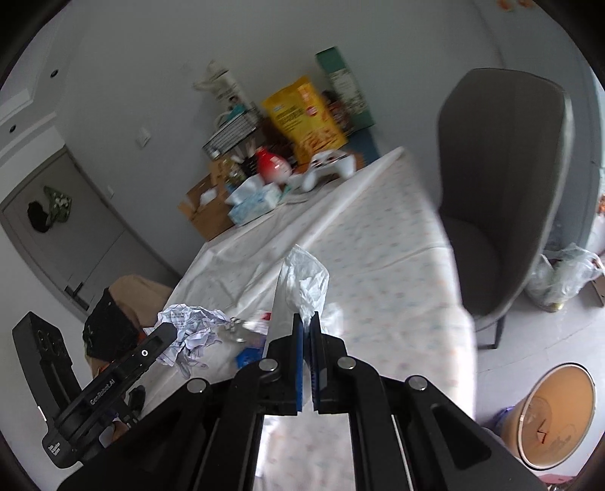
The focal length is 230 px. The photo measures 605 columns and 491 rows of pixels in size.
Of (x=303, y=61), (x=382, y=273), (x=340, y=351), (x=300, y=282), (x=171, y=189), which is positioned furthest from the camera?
(x=171, y=189)

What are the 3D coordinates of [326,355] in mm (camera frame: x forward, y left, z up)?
(87, -10, -38)

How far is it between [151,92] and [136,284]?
98.4 cm

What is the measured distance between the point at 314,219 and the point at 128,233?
6.075ft

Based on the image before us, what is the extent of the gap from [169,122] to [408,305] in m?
1.31

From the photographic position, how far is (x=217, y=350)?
1.154 ft

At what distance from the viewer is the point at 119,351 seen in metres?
0.57

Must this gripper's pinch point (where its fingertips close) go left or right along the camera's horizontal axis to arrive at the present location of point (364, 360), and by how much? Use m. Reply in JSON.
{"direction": "right", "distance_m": 0.064}

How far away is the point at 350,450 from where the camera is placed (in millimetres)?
157

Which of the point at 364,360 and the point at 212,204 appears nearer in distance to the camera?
the point at 364,360

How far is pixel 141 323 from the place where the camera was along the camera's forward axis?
65.9 cm

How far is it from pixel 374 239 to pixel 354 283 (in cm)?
8.1

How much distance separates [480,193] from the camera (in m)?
0.47

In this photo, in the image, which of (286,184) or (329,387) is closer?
(329,387)

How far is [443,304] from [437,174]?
92.0cm

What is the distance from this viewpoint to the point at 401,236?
311mm

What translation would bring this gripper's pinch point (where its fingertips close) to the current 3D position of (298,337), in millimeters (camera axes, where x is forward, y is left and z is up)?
(-31, 3, 2)

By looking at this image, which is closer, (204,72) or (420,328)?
(420,328)

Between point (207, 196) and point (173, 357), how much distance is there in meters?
0.60

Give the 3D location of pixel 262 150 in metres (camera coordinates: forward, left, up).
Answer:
(0.680, 0.126, 0.347)

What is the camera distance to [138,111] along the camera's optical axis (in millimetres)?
851

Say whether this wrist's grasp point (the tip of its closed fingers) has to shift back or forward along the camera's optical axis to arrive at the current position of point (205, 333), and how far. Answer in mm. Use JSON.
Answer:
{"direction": "forward", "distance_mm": 57}

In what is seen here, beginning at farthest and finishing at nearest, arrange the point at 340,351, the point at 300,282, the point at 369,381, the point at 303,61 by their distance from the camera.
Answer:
the point at 303,61, the point at 300,282, the point at 340,351, the point at 369,381

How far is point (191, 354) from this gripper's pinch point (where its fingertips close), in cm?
12.0

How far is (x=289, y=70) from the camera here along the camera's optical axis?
69.9cm

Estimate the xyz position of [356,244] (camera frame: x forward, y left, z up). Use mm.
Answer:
(353, -82, 23)

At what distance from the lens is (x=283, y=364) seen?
0.08 meters
